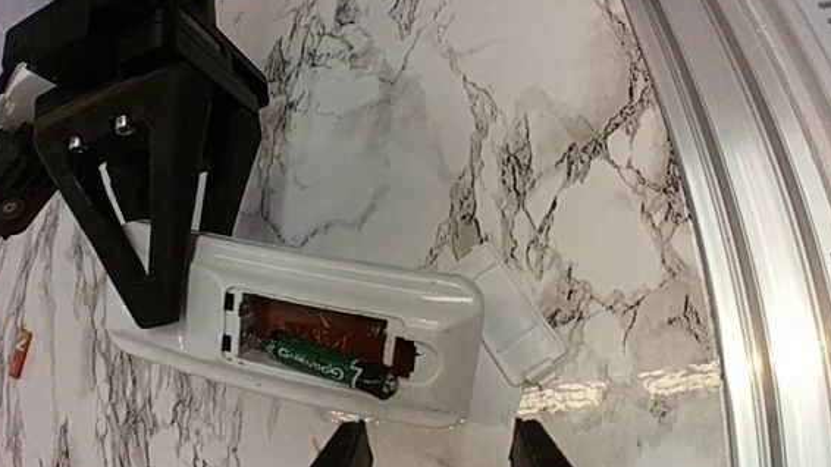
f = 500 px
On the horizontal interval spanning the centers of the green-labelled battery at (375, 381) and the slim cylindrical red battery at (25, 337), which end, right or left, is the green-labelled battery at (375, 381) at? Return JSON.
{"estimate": "right"}
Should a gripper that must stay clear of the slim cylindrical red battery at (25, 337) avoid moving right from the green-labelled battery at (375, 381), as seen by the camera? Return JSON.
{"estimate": "no"}
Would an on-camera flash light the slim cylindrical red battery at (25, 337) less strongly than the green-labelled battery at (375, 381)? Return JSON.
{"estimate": "yes"}
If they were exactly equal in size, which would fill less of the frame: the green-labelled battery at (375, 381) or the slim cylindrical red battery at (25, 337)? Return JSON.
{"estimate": "the slim cylindrical red battery"}
